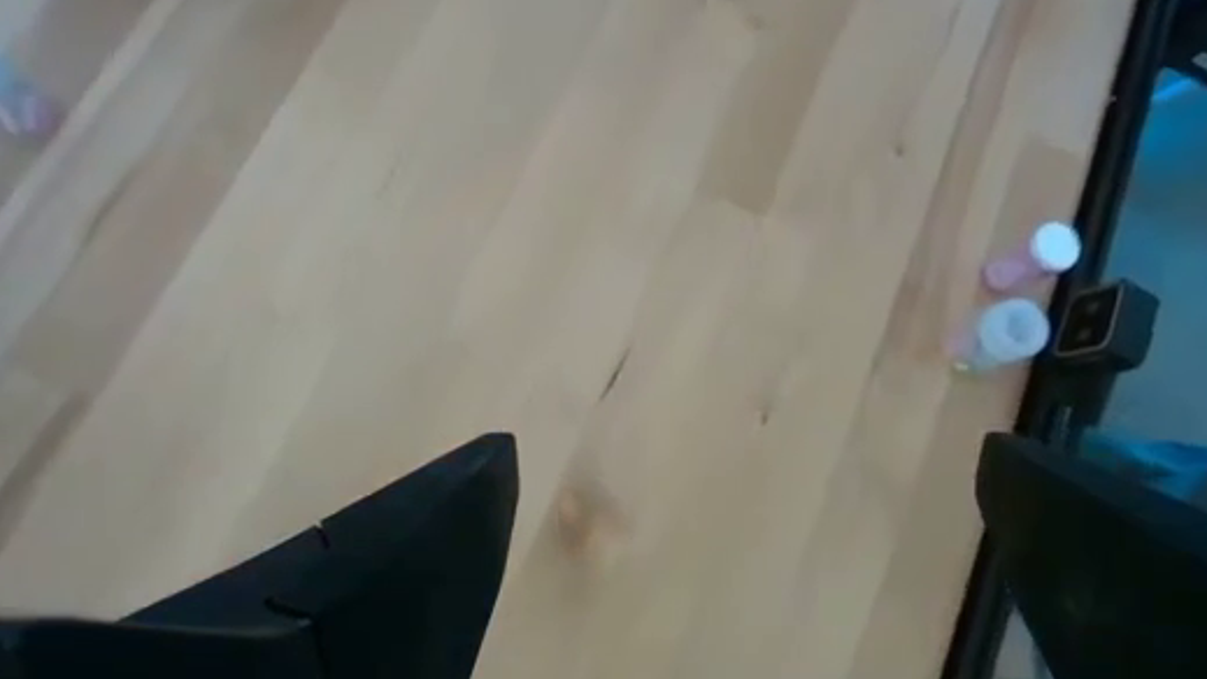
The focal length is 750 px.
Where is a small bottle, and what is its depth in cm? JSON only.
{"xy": [1050, 254], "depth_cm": 41.2}
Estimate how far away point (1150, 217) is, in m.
1.471
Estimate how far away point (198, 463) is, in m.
0.383
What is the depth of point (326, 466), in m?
0.392
